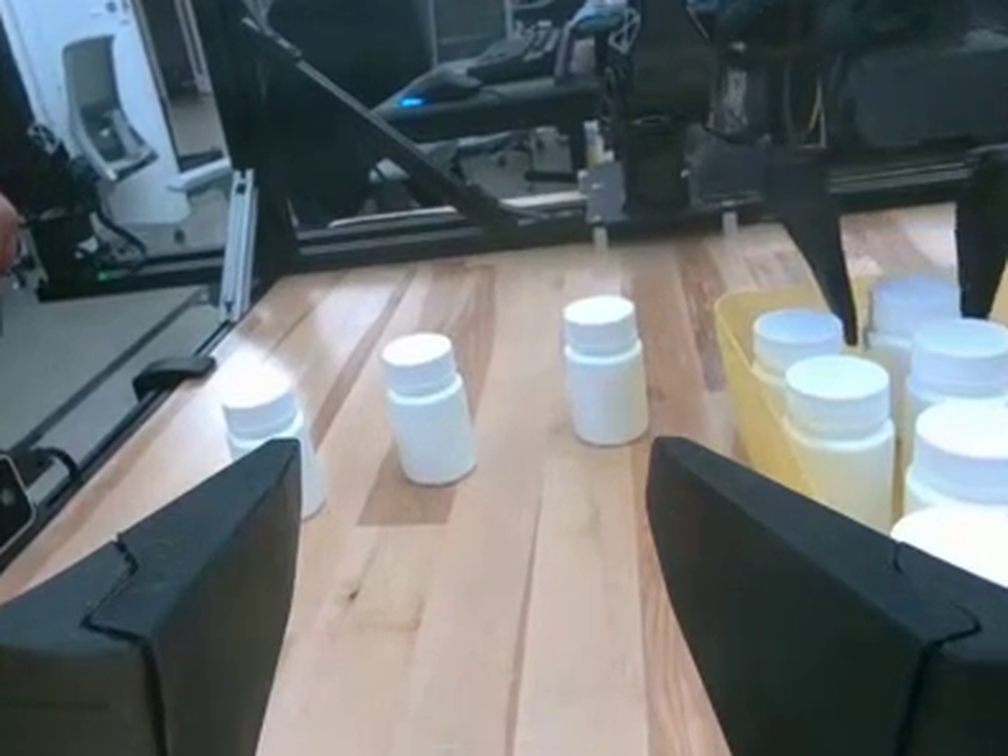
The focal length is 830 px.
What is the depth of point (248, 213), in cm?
77.7
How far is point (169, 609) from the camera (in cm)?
6.2
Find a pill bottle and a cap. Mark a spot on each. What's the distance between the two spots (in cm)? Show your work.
Pill bottle: pixel (840, 427), depth ≈ 31.1 cm
Cap: pixel (983, 440), depth ≈ 26.4 cm
Offset in the image plane ≈ 2.1 cm
Depth offset = 31.1 - 26.4 = 4.7 cm
Distance = √(offset in the image plane² + depth offset²) = √(2.1² + 4.7²) = 5.1 cm
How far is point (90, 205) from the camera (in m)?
0.863
